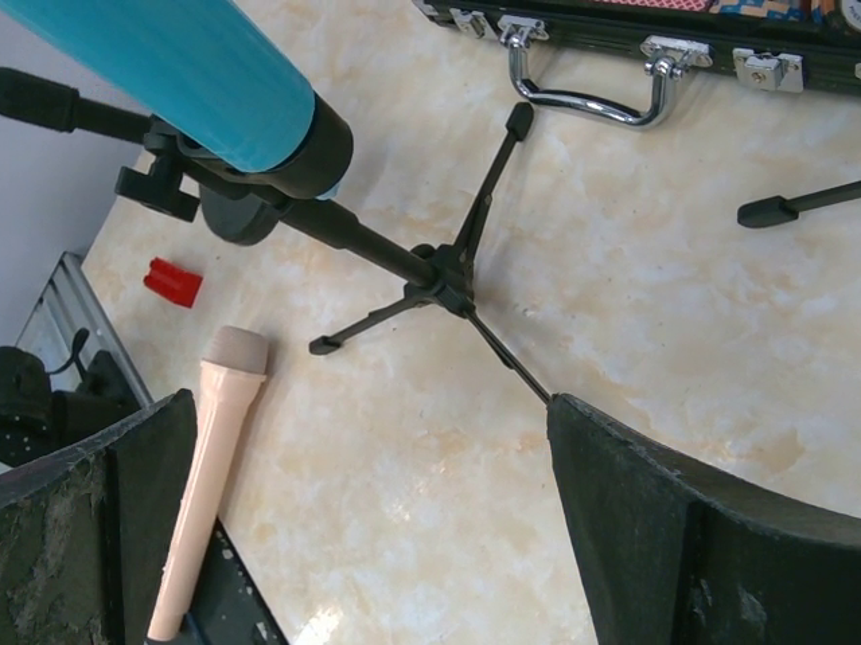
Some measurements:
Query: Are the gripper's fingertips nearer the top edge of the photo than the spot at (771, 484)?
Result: Yes.
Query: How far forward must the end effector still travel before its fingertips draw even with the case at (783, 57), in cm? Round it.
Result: 16 cm.
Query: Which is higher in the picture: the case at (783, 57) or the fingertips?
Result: The case at (783, 57) is higher in the picture.
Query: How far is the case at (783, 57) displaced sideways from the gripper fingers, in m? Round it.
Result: It comes to 0.17 m to the right.
